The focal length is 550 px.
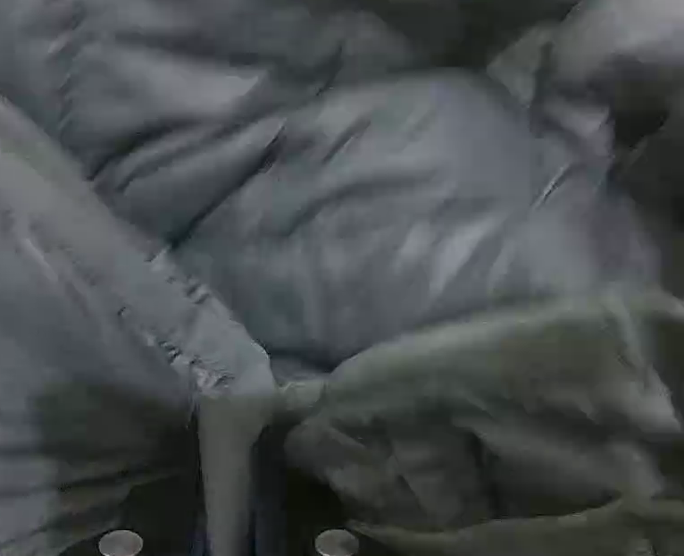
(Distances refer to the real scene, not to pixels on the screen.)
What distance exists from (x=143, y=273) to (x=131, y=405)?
2.5cm

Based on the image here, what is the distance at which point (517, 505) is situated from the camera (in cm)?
9.8

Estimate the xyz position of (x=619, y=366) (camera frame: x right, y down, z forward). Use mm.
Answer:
(52, 15, 93)

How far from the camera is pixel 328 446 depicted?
0.316 feet

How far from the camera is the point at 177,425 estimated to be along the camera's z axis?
0.322 feet

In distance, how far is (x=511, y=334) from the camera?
3.82 inches

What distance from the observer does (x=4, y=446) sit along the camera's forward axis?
0.08m

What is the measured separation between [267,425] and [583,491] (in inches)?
2.47

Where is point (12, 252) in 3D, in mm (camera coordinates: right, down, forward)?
(-59, -5, 87)

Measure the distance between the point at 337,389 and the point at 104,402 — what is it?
44 millimetres

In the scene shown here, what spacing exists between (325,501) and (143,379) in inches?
1.62

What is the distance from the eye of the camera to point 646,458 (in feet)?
0.30

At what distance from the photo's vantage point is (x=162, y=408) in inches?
3.83

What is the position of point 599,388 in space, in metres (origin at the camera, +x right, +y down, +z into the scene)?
(0.049, 0.019, 0.093)

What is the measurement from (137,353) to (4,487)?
0.04 meters

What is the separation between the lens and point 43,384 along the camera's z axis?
3.47 inches

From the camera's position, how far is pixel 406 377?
0.323ft

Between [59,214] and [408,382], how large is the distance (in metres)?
0.07
